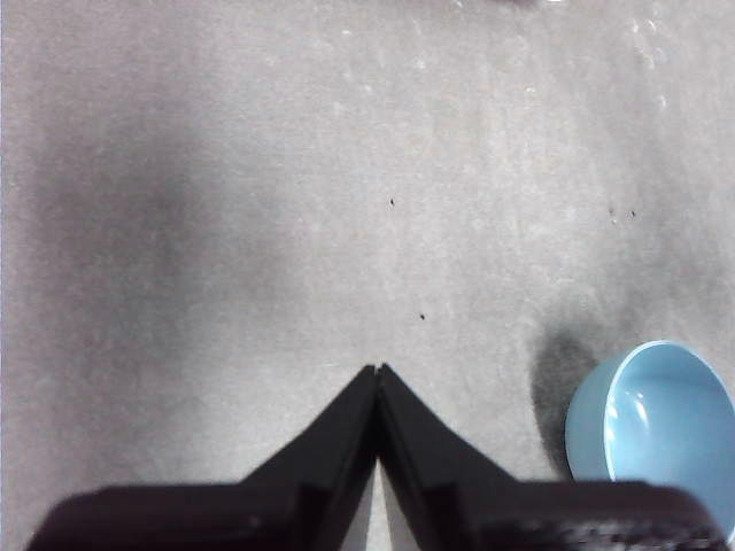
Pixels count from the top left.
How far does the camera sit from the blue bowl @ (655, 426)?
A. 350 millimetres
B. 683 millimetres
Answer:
A
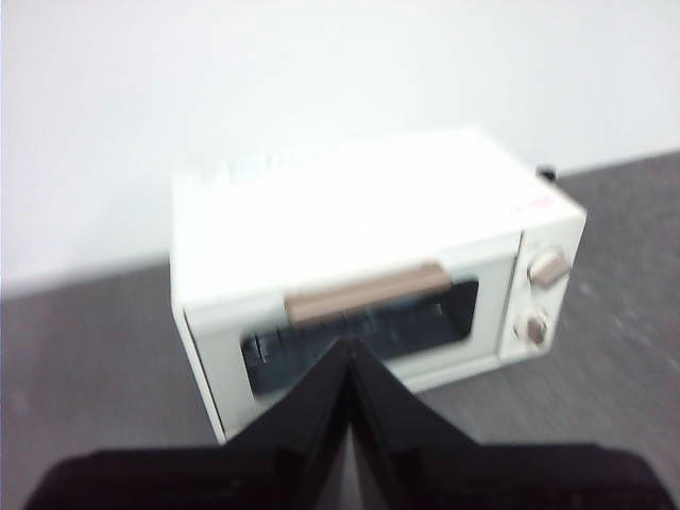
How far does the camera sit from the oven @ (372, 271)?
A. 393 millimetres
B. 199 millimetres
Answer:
A
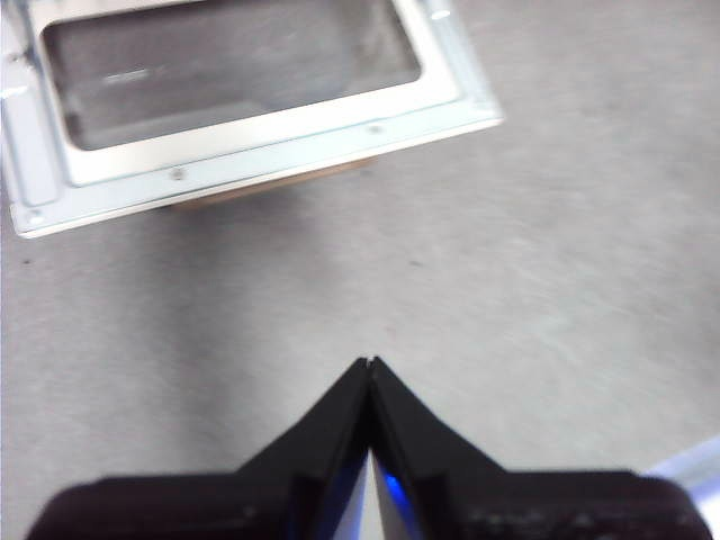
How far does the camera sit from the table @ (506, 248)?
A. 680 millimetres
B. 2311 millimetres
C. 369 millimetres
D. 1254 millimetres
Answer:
C
